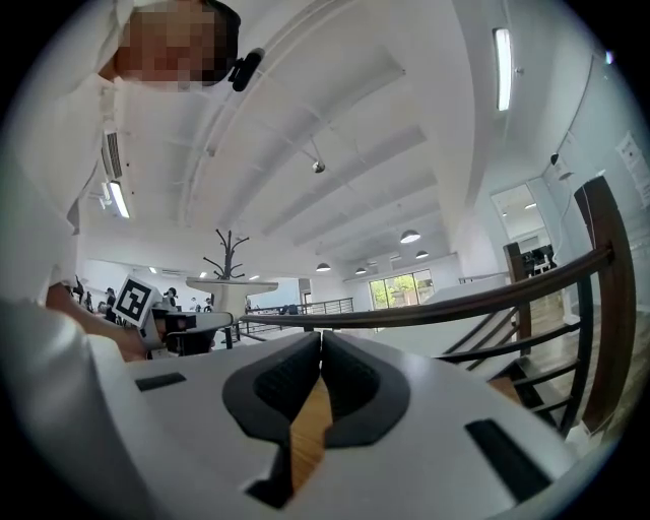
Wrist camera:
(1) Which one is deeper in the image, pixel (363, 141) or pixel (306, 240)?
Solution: Pixel (306, 240).
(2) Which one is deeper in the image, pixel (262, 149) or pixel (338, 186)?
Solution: Pixel (338, 186).
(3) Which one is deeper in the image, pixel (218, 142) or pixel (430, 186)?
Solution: Pixel (430, 186).
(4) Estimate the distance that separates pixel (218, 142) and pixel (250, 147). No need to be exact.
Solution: 2 ft.
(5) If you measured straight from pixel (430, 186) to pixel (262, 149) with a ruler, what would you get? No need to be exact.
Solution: 13 ft.
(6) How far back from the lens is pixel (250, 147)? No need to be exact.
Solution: 7 ft.
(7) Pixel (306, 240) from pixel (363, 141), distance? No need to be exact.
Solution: 13 ft.
